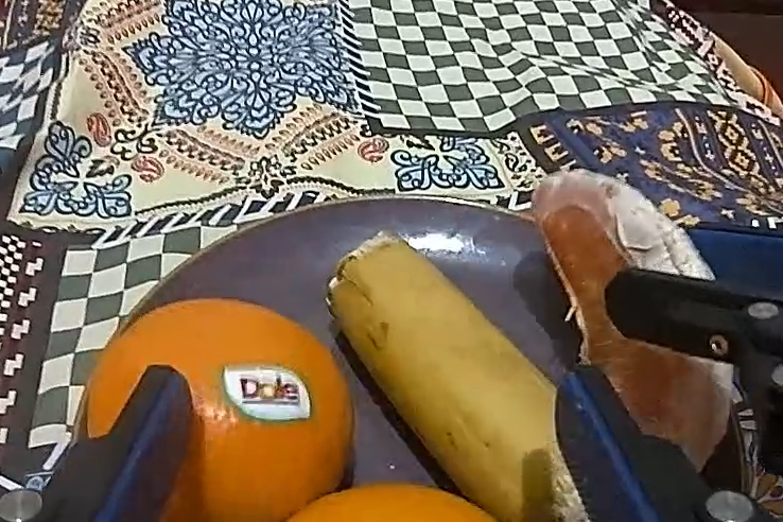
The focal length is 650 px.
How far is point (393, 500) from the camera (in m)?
0.123
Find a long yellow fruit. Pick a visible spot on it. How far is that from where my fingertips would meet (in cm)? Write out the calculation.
Where the fingertips would meet: pixel (375, 379), depth ≈ 13.1 cm
Long yellow fruit: pixel (459, 384), depth ≈ 16.5 cm
Ahead = object depth - fingertip depth = 16.5 - 13.1 = 3.4 cm
Right of the fingertips ≈ 2.2 cm
Down from the fingertips ≈ 1.1 cm
Distance = √(ahead² + right² + down²) = √(3.4² + 2.2² + 1.1²) = 4.2 cm
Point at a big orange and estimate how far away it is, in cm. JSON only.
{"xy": [271, 398], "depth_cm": 13.7}
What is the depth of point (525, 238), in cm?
23.1
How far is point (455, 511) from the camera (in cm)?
12.1
